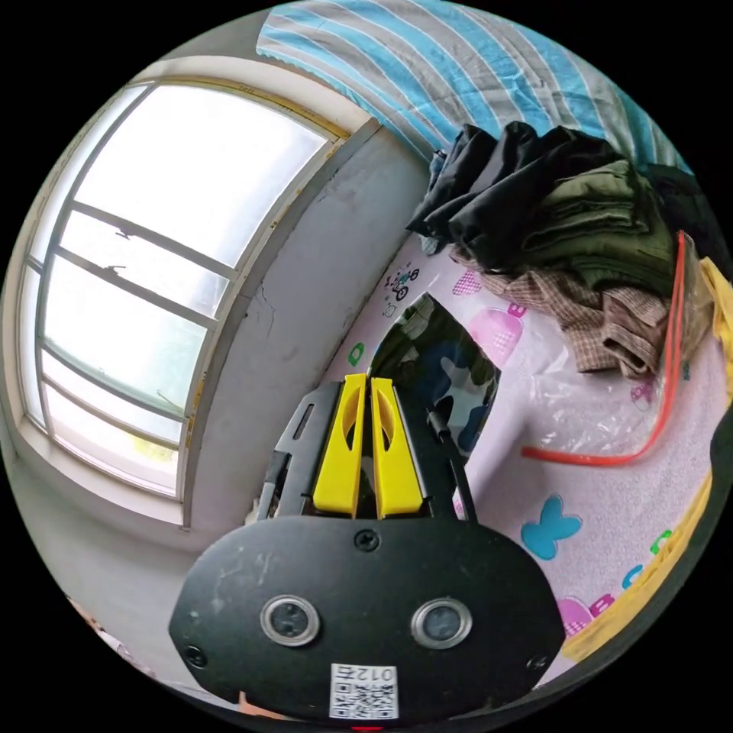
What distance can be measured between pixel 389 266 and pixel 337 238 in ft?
0.961

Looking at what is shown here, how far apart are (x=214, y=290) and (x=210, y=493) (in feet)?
4.428

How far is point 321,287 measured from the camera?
0.917 m

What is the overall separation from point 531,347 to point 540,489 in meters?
0.292

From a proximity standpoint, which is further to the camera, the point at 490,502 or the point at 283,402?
the point at 283,402

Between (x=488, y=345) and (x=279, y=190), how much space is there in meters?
1.208

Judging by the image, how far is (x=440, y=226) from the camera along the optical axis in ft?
1.193

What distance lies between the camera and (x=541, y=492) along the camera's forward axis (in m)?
0.271

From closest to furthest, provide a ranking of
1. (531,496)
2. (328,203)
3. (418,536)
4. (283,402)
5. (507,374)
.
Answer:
(418,536) → (531,496) → (507,374) → (328,203) → (283,402)

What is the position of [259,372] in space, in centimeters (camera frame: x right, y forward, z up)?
(-50.8, 97.4, 0.0)

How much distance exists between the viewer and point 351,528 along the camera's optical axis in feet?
0.150

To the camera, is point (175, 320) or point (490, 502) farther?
point (175, 320)

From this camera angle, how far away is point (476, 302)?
1.759 feet

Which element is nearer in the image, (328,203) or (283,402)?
(328,203)

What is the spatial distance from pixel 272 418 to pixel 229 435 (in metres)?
0.278

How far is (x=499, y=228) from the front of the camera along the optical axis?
0.277 meters

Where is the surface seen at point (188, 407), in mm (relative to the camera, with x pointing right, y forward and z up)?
(-1113, 1075, -217)

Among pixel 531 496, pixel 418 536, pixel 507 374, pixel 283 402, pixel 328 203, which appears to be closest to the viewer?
pixel 418 536

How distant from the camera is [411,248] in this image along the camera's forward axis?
0.893 m

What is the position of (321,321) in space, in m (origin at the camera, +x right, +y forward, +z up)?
(-0.205, 0.991, 0.243)

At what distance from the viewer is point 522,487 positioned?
30.3 cm

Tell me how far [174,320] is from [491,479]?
1503 millimetres

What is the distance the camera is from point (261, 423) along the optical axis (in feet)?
3.593
